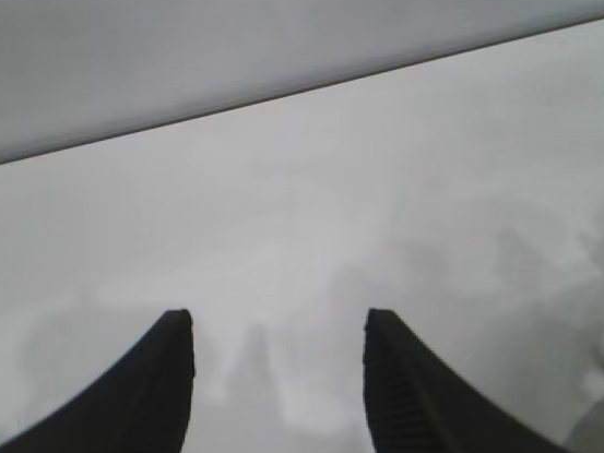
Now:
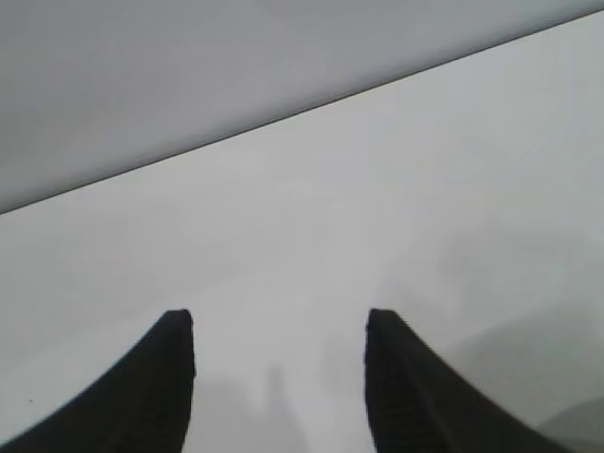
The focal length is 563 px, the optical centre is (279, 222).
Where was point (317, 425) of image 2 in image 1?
out of view
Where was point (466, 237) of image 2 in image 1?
[470, 247]
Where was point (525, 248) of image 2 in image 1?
[533, 266]
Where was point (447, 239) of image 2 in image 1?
[448, 248]
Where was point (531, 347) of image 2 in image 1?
[529, 381]
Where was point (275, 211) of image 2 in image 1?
[255, 197]
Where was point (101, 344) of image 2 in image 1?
[33, 342]
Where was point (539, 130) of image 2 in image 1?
[560, 130]
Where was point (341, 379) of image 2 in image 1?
[315, 403]
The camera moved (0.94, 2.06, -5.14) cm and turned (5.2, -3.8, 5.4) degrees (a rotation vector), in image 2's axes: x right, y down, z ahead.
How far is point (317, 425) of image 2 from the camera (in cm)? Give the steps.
Same point in image 1: out of view, so can't triangulate
Estimated depth ~ 29.5 cm
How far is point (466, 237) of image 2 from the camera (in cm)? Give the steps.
Same point in image 1: (470, 247)
Lens distortion: small
With the camera's turn undone = (470, 247) rotated by (-5.2, 3.8, -5.4) degrees = (518, 279)
Shift in x = 518 - 466 = 52 px
Pixels from centre = 518 - 279 = 239 px
Depth = (focal length * move right - pixels from centre * move ahead) / shift = (563 * 0.94 - 239 * (-5.14)) / 52 = (529.22 - (-1228.46)) / 52 = 1757.68 / 52 = 33.8 cm
